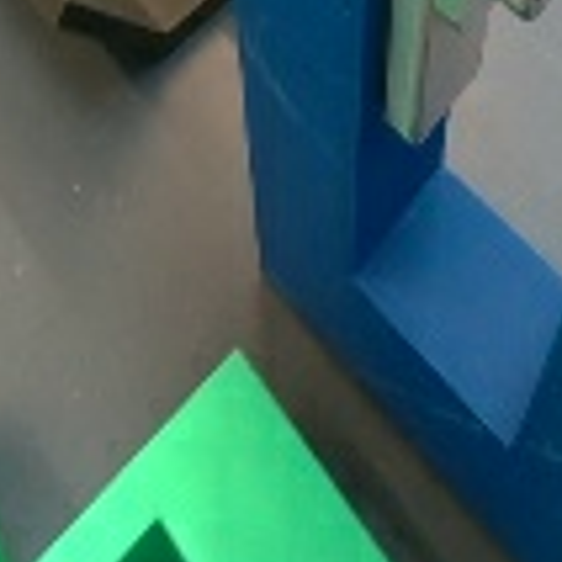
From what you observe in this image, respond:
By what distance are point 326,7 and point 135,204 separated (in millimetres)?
99

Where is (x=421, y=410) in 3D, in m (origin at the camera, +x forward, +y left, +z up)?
(0.189, -0.032, -0.022)

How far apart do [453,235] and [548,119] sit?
59mm

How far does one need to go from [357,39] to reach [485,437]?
7.4 centimetres

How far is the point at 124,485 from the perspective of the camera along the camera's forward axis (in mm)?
163

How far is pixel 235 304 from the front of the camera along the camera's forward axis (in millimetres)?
209

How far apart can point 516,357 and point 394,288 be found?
0.092 ft

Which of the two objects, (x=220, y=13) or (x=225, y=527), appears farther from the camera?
(x=220, y=13)

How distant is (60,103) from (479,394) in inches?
5.10

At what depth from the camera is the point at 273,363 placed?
0.20 metres

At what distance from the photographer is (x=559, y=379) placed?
0.462ft

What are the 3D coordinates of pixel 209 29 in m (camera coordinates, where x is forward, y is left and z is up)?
(0.238, 0.021, 0.055)

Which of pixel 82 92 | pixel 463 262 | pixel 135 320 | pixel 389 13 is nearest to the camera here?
pixel 389 13

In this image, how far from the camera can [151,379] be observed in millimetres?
202

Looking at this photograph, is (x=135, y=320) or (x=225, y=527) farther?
(x=135, y=320)

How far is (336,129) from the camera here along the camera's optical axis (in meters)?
0.15

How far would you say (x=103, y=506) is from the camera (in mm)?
162

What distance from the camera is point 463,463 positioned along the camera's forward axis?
7.29 inches

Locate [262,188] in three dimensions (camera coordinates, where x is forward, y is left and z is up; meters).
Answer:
(0.192, 0.004, 0.016)

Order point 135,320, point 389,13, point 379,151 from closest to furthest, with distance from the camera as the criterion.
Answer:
point 389,13, point 379,151, point 135,320

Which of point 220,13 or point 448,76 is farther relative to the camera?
point 220,13

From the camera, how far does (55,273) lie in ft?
0.69
